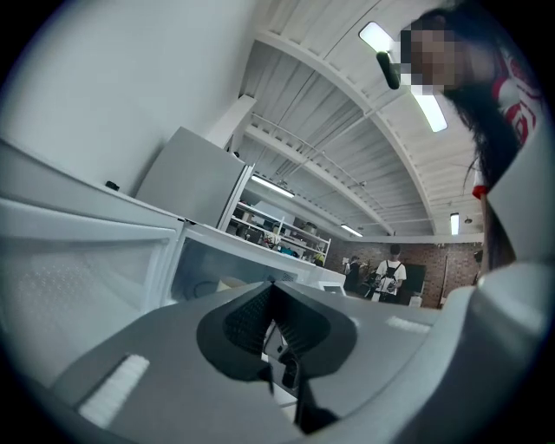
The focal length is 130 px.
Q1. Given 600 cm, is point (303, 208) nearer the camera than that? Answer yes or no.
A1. yes

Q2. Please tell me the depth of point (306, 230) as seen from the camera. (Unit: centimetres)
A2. 369.1 cm

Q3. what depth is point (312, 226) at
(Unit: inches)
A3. 144.4 in

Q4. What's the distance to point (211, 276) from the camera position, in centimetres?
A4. 46.3 cm

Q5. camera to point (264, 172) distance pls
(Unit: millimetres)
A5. 3265 mm

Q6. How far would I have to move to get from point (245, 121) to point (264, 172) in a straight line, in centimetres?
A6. 164.8 cm

